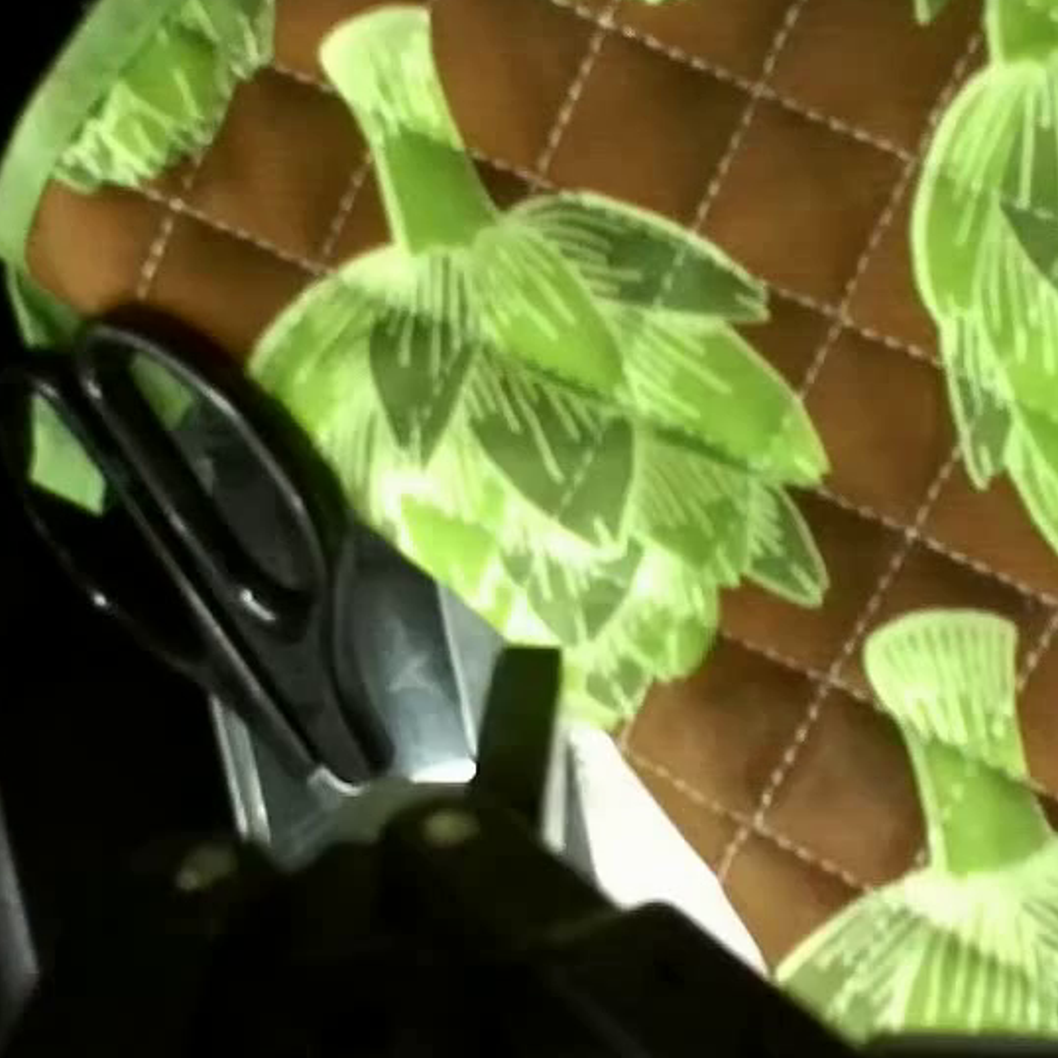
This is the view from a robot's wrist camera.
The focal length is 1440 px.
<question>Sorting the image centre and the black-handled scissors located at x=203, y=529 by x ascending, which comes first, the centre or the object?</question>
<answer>The object</answer>
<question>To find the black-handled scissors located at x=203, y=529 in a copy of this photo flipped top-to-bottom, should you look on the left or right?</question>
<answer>Left</answer>
